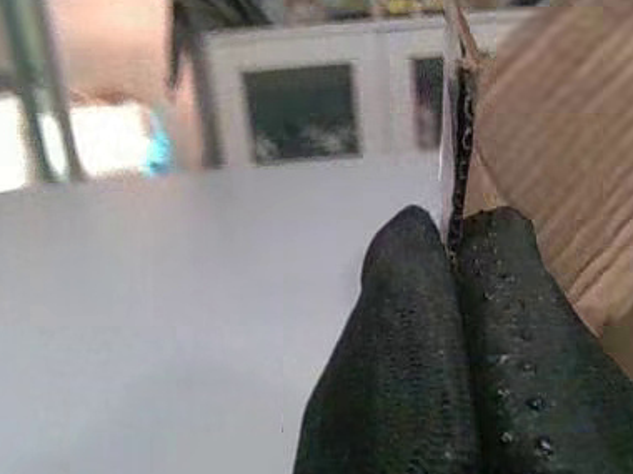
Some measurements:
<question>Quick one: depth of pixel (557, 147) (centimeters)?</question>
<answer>Depth: 12.9 centimeters.</answer>
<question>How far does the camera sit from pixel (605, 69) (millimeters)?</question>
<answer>Close to 132 millimeters.</answer>
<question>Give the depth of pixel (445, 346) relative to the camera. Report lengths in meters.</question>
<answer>The camera is 0.065 meters from pixel (445, 346).</answer>
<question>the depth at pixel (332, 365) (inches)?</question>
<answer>Roughly 2.8 inches from the viewpoint.</answer>
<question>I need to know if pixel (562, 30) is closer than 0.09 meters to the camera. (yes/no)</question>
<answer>No</answer>
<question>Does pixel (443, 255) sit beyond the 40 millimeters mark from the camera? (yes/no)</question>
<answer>Yes</answer>
